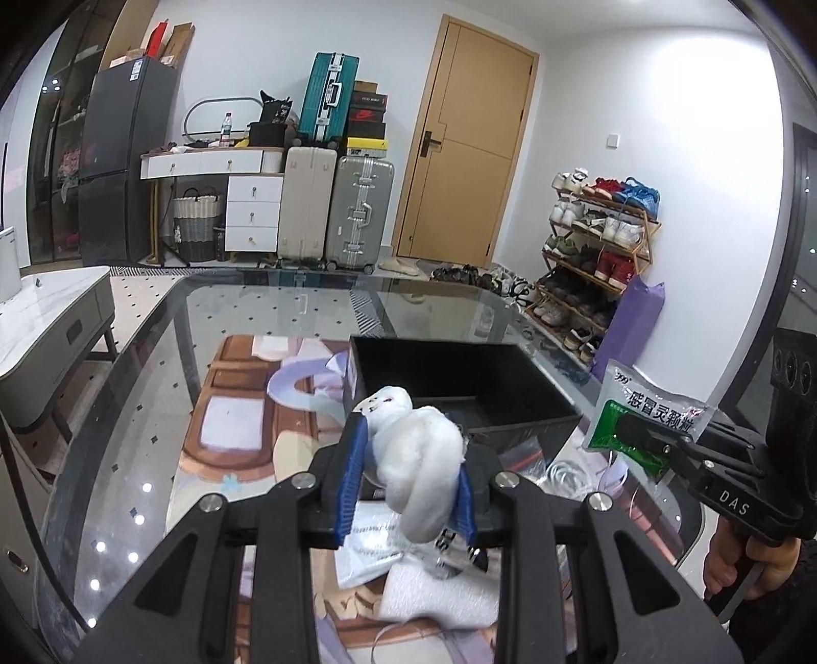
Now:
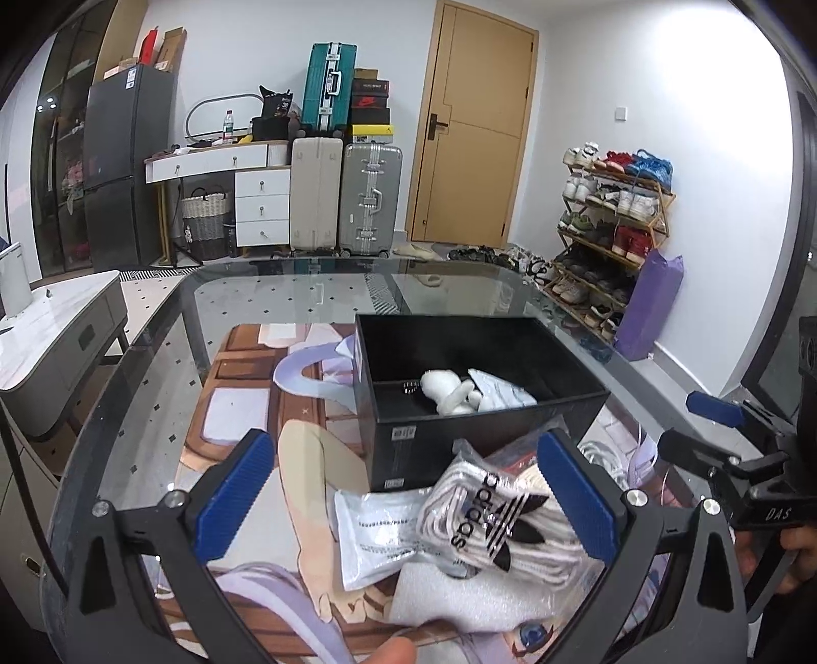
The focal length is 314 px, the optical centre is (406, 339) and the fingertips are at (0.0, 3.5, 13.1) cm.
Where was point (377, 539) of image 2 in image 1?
[367, 543]
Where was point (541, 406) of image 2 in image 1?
[517, 427]
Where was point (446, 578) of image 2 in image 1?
[431, 578]
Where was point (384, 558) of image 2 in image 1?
[374, 559]
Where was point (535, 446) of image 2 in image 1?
[511, 463]
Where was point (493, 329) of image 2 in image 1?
[476, 354]
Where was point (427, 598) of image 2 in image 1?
[413, 596]
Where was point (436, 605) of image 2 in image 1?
[421, 602]
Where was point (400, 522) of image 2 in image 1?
[387, 528]
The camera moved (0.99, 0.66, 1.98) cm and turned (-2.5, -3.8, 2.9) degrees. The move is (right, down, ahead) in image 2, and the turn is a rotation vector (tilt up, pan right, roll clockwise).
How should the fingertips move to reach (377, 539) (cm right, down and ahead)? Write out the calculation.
Match in image 1: (367, 543)
Lens distortion: large, but it mostly cancels out here
With the camera's turn undone = (367, 543) rotated by (2.5, 3.8, -2.9) degrees = (398, 524)
Shift in x = 398 - 377 = 21 px
Pixels from centre = 398 - 406 = -8 px
Depth = (focal length * move right - pixels from centre * move ahead) / shift = (314 * 0.99 - (-8) * 1.98) / 21 = (310.86 - (-15.84)) / 21 = 326.7 / 21 = 15.6 cm
Right of the camera: about -1.7 cm
Down from the camera: about 11.7 cm
From the fingertips = (right, down, depth) - fingertips = (-1.7, 11.7, 15.6) - (0.0, 3.5, 13.1) = (-1.7, 8.2, 2.5) cm
Would the fingertips close on that exact spot? no
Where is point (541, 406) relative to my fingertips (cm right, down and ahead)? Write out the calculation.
Match in image 1: (517, 427)
Lens distortion: small
With the camera's turn undone = (517, 427) rotated by (2.5, 3.8, -2.9) degrees = (544, 408)
Shift in x = 544 - 541 = 3 px, too small to triangulate
Estimated depth: about 17.9 cm
Right of the camera: about 8.3 cm
Down from the camera: about 4.1 cm
From the fingertips = (right, down, depth) - fingertips = (8.3, 4.1, 17.9) - (0.0, 3.5, 13.1) = (8.3, 0.6, 4.8) cm
Would the fingertips close on that exact spot? no
